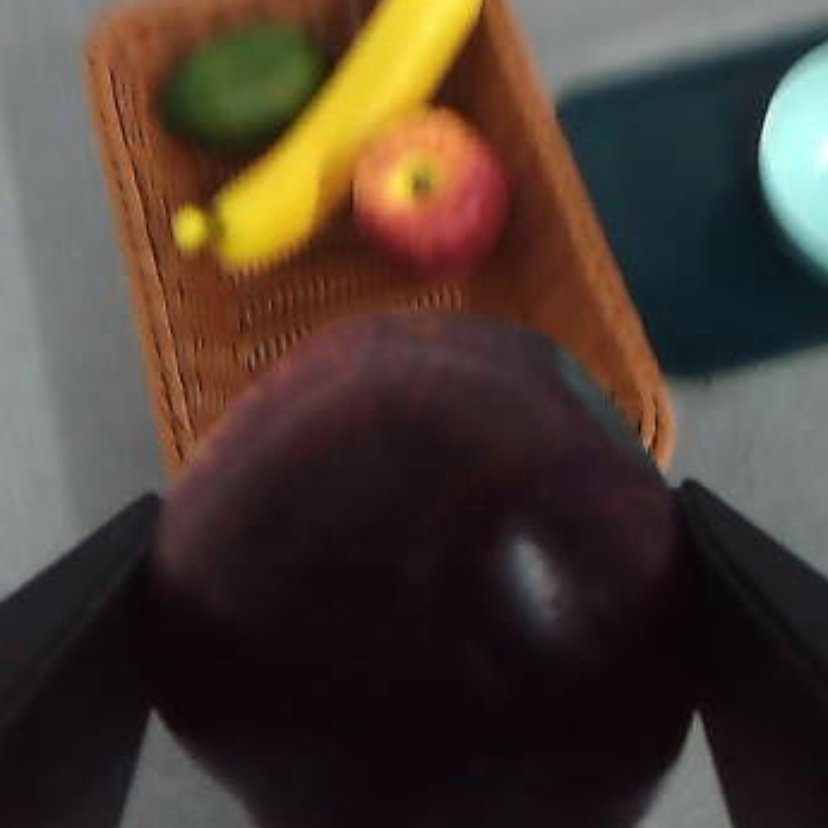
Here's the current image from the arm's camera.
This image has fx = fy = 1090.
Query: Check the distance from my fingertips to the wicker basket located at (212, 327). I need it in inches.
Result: That's about 14.8 in.
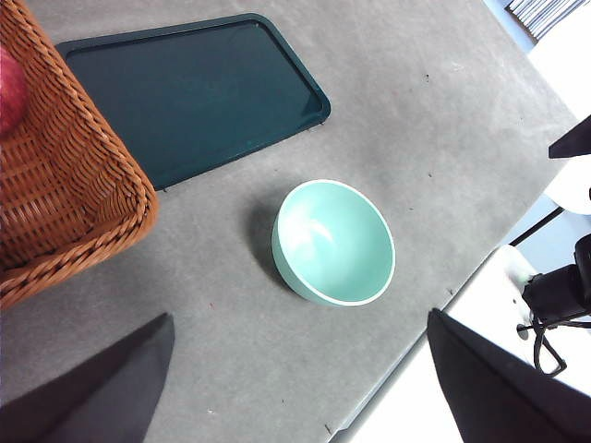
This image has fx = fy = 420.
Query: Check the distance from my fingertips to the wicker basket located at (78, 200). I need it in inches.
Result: That's about 10.7 in.
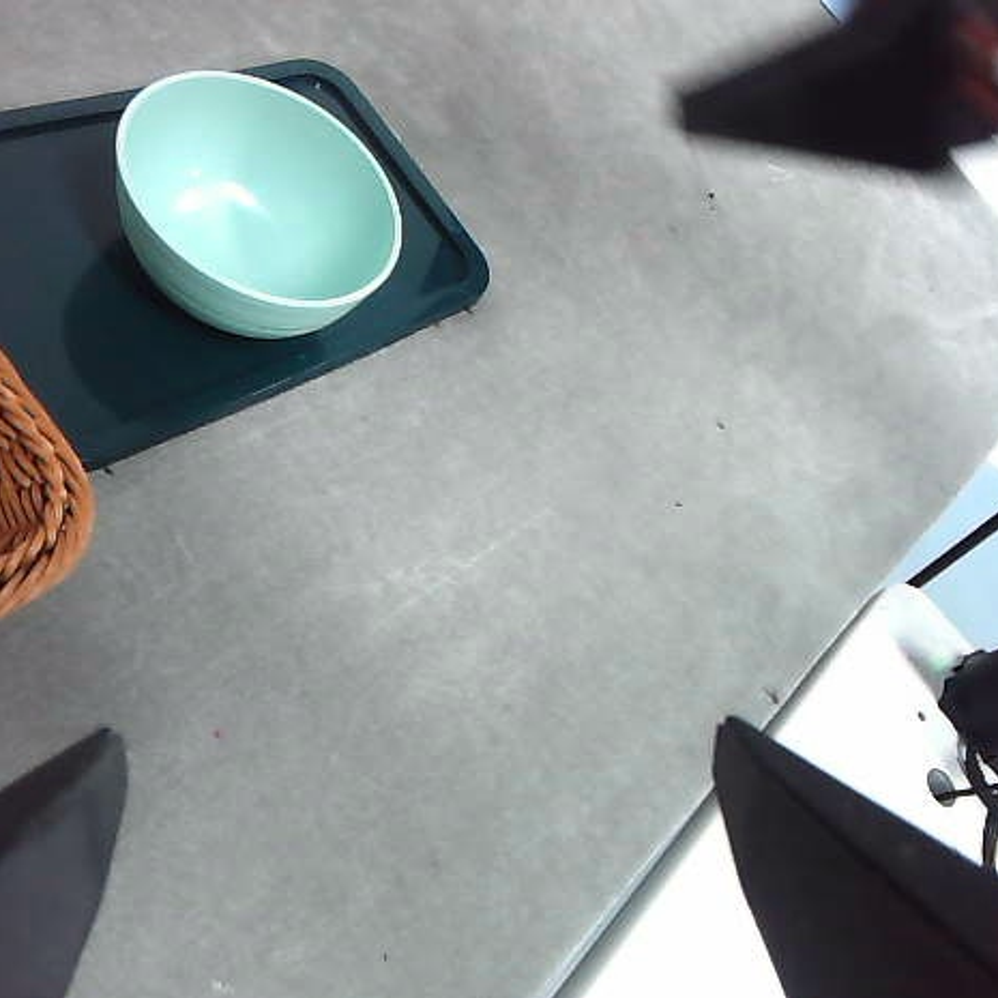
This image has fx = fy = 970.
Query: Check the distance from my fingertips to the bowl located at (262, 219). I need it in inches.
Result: That's about 15.2 in.
